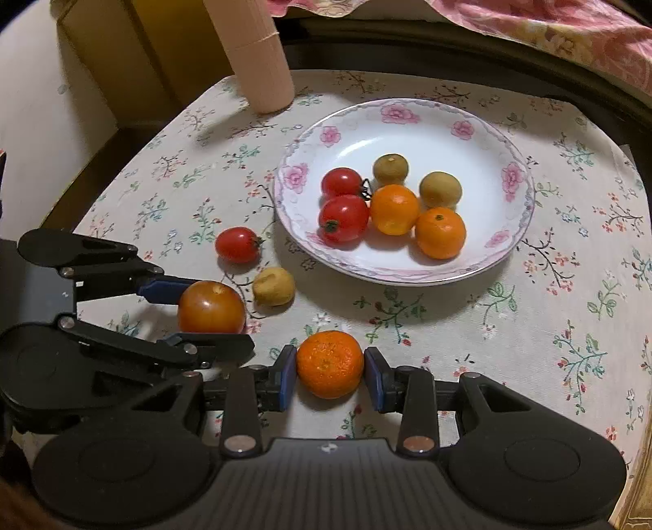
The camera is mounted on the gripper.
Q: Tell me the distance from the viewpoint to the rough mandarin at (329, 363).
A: About 12.5 centimetres.
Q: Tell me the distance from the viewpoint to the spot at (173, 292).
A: About 17.1 centimetres.
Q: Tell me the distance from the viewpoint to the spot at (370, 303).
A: About 18.1 centimetres.
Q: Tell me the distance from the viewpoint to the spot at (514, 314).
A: About 15.8 centimetres.
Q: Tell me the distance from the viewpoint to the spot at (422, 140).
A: About 22.4 centimetres.
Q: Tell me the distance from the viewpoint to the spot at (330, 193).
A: About 19.9 centimetres.
